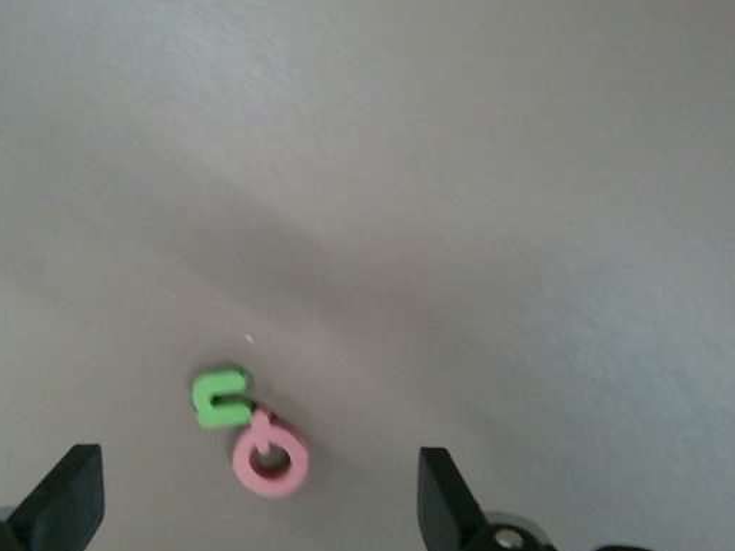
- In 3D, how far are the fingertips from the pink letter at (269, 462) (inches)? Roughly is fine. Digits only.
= 3
